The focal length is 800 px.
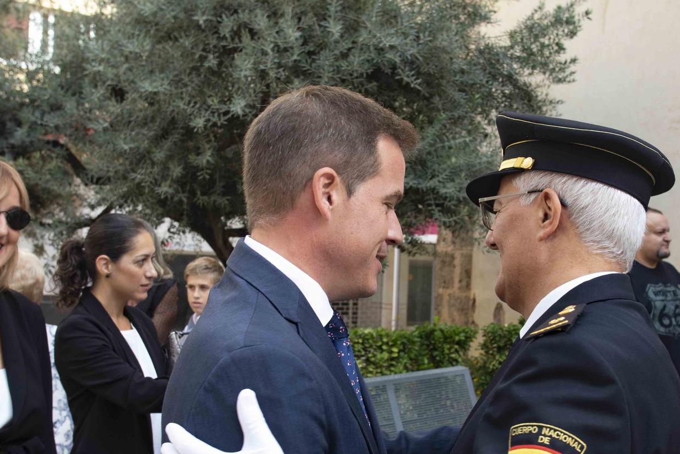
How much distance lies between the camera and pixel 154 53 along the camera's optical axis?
638 cm

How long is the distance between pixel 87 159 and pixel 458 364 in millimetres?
3787

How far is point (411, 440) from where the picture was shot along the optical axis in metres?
1.95

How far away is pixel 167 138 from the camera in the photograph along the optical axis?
6274 mm

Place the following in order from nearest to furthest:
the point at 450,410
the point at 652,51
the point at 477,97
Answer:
the point at 450,410, the point at 477,97, the point at 652,51

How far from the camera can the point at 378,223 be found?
165 centimetres

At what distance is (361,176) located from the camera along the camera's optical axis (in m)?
1.64

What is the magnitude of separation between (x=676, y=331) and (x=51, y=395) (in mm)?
3737

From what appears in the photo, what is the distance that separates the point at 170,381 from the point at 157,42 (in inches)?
210

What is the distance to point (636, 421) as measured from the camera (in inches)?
54.0

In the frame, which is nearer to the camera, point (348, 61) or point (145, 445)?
point (145, 445)

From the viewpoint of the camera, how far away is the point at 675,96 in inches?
346

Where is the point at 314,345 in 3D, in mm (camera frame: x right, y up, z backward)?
(-46, -220, -1483)

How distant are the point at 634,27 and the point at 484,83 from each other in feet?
10.4

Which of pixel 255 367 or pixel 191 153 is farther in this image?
pixel 191 153

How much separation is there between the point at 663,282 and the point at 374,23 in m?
2.83

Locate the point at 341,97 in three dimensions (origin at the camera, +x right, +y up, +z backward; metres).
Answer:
(0.00, 0.26, -1.67)

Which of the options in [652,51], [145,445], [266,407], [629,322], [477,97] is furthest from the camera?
[652,51]

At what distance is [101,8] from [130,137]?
1.76 metres

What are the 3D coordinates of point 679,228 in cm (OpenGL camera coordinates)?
(377, -2, -861)

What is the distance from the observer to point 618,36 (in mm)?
9460

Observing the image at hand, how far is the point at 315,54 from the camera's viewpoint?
617 cm

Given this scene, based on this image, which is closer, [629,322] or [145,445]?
[629,322]
